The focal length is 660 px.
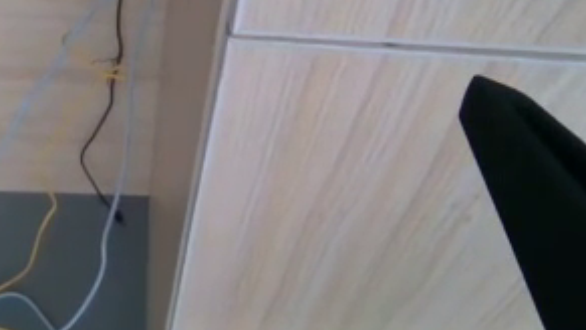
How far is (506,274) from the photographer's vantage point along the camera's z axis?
25.80 inches

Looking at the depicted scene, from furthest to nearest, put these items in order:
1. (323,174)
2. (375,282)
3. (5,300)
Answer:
(5,300) > (375,282) > (323,174)

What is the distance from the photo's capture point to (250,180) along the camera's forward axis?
1.671ft

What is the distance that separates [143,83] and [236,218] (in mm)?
521

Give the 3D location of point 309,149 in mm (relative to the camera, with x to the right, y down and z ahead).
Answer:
(10, -10, 490)

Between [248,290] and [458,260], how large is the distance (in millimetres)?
188

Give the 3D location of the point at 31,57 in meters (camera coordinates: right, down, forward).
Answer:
(-0.392, -0.159, 0.943)

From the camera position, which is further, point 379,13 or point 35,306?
point 35,306

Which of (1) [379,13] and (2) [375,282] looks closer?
(1) [379,13]

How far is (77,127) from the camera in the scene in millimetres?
1066

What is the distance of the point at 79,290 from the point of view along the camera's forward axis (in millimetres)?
1088

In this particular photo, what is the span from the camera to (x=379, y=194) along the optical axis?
544mm

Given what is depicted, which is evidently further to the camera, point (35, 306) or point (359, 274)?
point (35, 306)

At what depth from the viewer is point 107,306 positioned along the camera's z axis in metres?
1.091

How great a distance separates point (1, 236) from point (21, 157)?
0.144 m

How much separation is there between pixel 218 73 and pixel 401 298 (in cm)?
34.5

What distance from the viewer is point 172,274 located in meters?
0.610

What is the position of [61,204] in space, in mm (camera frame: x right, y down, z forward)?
(-421, 77, 1165)

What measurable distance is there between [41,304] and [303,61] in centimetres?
82.8

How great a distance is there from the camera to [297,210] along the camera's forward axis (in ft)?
1.787

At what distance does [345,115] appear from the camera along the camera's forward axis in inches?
18.21

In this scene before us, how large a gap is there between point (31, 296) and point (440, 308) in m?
0.691

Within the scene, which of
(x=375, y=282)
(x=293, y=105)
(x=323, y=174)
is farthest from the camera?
(x=375, y=282)
